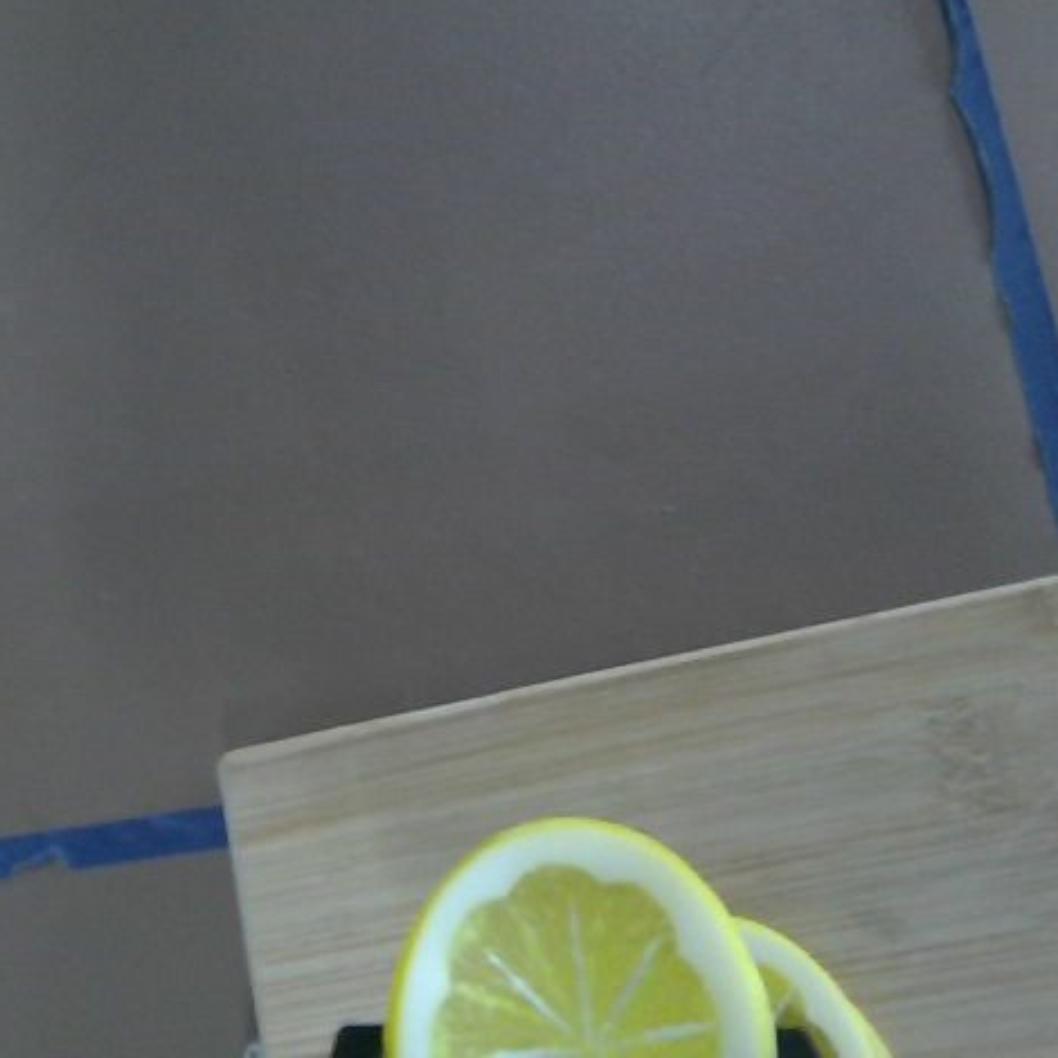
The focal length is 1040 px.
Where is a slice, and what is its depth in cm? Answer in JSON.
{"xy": [575, 939], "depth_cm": 13.0}
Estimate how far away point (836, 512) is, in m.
0.238
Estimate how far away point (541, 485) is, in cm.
25.0
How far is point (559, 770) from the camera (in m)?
0.224
